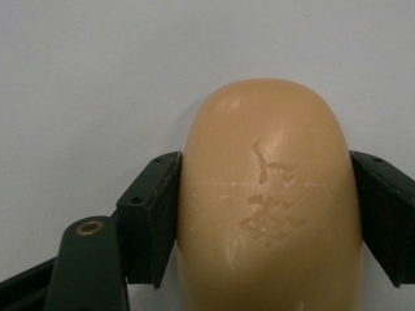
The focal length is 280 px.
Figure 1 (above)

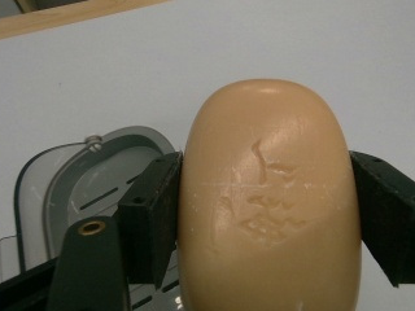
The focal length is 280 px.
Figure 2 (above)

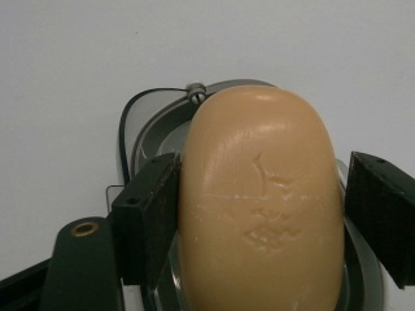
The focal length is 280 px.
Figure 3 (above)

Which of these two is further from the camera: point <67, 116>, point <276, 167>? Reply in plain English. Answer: Depth comparison of point <67, 116> and point <276, 167>: the farther is point <67, 116>.
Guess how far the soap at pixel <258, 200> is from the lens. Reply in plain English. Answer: The camera is separated from the soap at pixel <258, 200> by 79 millimeters.
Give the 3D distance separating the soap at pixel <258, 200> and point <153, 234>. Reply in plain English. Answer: As the crow flies, the soap at pixel <258, 200> to point <153, 234> is 30 millimeters.
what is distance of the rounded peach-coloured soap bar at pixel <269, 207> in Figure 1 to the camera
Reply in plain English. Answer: The photo places the rounded peach-coloured soap bar at pixel <269, 207> in Figure 1 at a depth of 74 millimeters.
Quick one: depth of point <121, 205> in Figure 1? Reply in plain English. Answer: Looking through the camera, point <121, 205> in Figure 1 is about 69 millimeters away.
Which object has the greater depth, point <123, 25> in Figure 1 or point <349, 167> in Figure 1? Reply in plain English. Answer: Given point <123, 25> in Figure 1 and point <349, 167> in Figure 1, the farther one from the lens is point <123, 25> in Figure 1.
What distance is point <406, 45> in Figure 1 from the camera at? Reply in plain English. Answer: Along the camera's viewing axis, point <406, 45> in Figure 1 is 123 millimeters out.
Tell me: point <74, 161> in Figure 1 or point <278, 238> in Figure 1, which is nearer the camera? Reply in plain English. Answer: In the comparison between point <74, 161> in Figure 1 and point <278, 238> in Figure 1, the closer to the camera is point <278, 238> in Figure 1.
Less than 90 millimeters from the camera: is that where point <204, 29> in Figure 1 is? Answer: no
